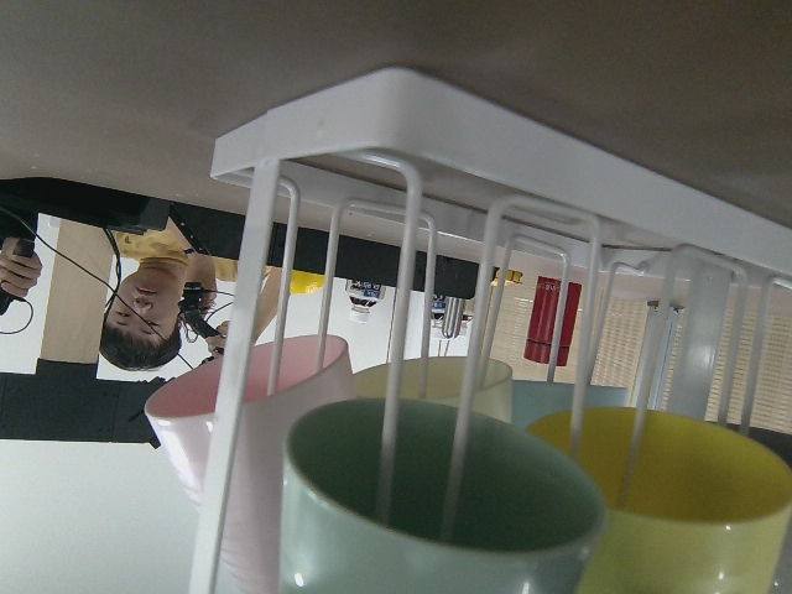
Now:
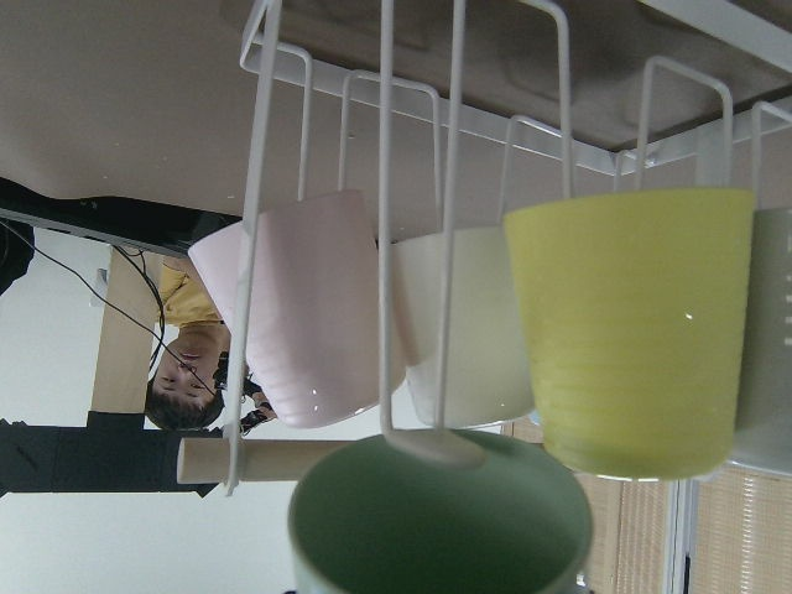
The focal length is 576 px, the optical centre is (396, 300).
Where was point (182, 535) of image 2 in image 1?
[141, 458]
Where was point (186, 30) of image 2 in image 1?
[87, 114]
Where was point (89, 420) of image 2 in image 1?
[38, 367]
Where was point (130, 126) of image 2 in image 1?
[48, 150]
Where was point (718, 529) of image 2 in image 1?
hidden
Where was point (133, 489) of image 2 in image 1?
[83, 439]
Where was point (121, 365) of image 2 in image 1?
[73, 314]
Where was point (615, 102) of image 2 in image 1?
[611, 227]
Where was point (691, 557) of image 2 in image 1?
hidden
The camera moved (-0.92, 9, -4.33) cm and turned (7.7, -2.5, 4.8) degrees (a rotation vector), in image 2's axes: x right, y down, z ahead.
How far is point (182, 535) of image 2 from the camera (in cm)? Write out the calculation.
Match in image 1: (141, 458)
Lens distortion: small
Without the rotation = (141, 458) rotated by (-7.7, 2.5, -4.8) degrees = (176, 562)
Disparity in y = 562 − 535 = 27 px
Pixels from centre = 562 − 300 = 262 px
Depth = (focal length × move down − pixels from centre × move ahead) / disparity = (576 × 9 − 262 × (-4.33)) / 27 = (5184 − (-1134.46)) / 27 = 6318.46 / 27 = 234.0 cm
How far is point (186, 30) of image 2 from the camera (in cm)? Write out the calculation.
Match in image 1: (87, 114)
Lens distortion: small
Without the rotation = (87, 114) rotated by (-7.7, 2.5, -4.8) degrees = (117, 223)
Disparity in y = 223 − 30 = 193 px
Pixels from centre = 223 − 300 = -77 px
Depth = (focal length × move down − pixels from centre × move ahead) / disparity = (576 × 9 − (-77) × (-4.33)) / 193 = (5184 − 333.41) / 193 = 4850.59 / 193 = 25.1 cm
